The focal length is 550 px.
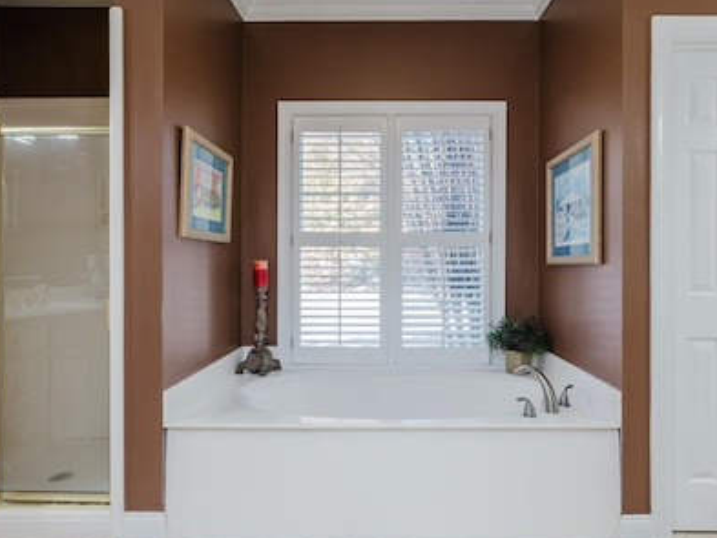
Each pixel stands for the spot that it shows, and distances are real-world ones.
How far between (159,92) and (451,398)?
81.4 inches

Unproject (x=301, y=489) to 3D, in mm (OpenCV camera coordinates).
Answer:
(-224, 884, 2157)

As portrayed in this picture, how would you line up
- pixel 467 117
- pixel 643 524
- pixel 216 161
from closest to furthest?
1. pixel 643 524
2. pixel 216 161
3. pixel 467 117

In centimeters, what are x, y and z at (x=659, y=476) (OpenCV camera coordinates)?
(119, 82, 210)

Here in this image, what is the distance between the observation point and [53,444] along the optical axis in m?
2.34

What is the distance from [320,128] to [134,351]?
68.1 inches

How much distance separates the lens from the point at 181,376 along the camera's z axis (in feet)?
7.70

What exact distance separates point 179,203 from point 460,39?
1.94 meters

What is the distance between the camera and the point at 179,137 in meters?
2.37

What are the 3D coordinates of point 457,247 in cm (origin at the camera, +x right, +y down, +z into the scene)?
(59, -12, 325)

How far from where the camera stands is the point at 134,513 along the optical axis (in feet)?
7.07

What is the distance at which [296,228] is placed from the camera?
3282 millimetres

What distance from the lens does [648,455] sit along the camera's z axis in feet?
6.89

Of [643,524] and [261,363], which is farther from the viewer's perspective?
[261,363]

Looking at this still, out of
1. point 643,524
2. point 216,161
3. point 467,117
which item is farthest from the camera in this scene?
point 467,117

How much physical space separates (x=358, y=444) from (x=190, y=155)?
4.59 ft

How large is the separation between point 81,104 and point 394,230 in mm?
1934

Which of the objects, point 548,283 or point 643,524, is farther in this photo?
point 548,283

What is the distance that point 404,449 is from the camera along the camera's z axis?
215 centimetres

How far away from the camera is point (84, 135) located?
2340 mm

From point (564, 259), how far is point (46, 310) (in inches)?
92.6

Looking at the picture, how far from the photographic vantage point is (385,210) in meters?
3.26

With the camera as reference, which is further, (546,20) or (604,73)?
(546,20)
